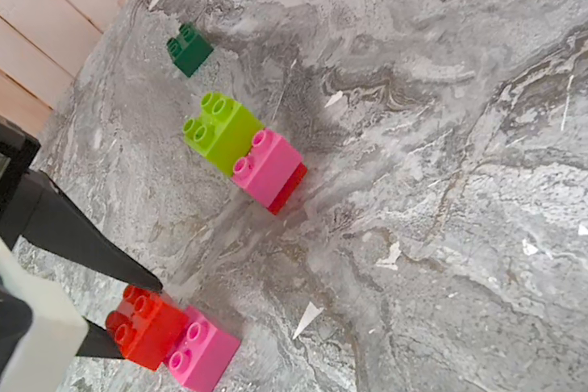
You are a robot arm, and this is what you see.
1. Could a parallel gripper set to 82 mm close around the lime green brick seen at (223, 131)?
yes
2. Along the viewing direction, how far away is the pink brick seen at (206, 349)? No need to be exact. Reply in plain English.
Estimated at 276 mm.
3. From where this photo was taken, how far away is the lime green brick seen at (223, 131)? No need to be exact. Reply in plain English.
The lime green brick seen at (223, 131) sits about 280 mm away.
